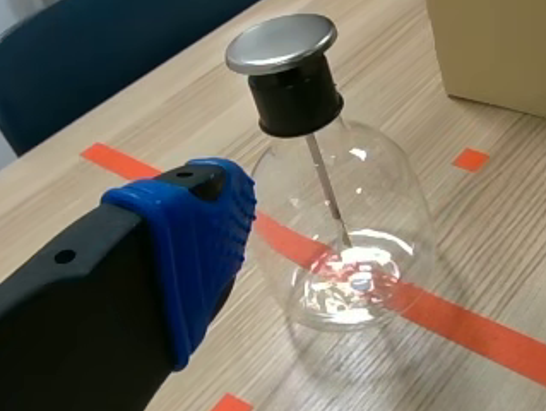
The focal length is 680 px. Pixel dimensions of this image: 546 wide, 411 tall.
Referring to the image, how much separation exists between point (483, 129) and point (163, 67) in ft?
1.205

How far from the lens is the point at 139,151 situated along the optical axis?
0.582 meters

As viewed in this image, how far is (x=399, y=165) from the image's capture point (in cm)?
32.9

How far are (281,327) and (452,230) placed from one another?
112mm

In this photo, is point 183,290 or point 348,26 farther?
point 348,26

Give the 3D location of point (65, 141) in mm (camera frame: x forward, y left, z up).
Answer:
(640, 184, 59)

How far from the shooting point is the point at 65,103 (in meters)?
0.696

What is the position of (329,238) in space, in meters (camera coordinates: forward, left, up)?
(0.324, -0.027, -0.016)

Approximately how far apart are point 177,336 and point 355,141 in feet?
0.719

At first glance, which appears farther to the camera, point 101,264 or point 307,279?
point 307,279

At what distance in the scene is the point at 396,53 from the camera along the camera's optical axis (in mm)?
564

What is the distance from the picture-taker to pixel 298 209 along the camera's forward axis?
32.1 cm

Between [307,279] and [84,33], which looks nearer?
[307,279]

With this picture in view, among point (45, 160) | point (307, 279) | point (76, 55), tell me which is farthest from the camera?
point (76, 55)

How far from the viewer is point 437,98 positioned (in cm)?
49.3

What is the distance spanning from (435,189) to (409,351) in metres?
0.123

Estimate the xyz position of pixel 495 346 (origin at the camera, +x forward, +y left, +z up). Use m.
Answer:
(0.317, -0.107, -0.069)

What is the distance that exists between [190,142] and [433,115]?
0.661ft

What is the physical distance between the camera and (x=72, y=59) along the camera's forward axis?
70.6 cm

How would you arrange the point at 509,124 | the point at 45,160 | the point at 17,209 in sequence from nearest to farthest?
1. the point at 509,124
2. the point at 17,209
3. the point at 45,160

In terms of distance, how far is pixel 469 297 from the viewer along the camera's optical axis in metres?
0.345

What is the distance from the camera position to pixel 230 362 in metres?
0.372

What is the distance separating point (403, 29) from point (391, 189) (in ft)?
1.032
